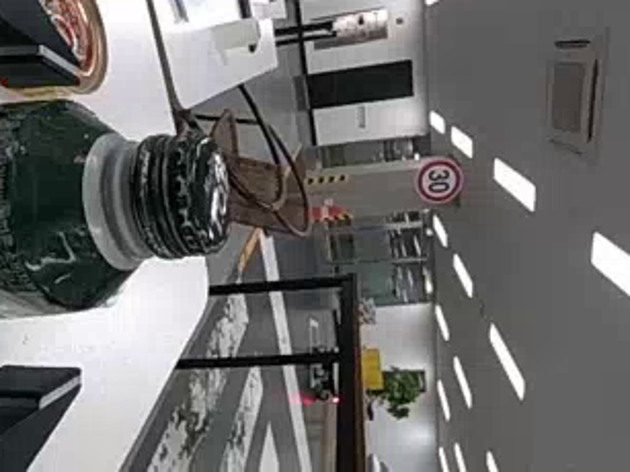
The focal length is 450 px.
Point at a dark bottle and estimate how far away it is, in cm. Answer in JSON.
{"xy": [54, 202], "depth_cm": 11.4}
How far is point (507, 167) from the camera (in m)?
4.96
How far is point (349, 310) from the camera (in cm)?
130.9
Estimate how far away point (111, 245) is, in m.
0.12
